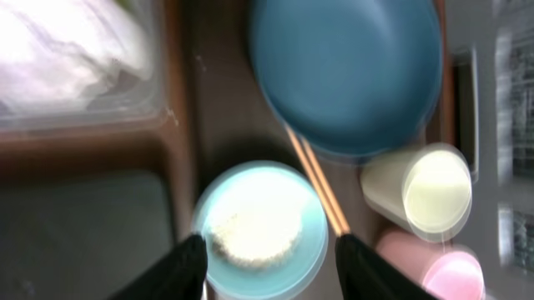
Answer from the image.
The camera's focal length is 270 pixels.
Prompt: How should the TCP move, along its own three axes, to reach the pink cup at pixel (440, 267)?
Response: Right: 157 millimetres, down: 132 millimetres, forward: 103 millimetres

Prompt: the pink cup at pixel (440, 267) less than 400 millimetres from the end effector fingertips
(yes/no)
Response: Yes

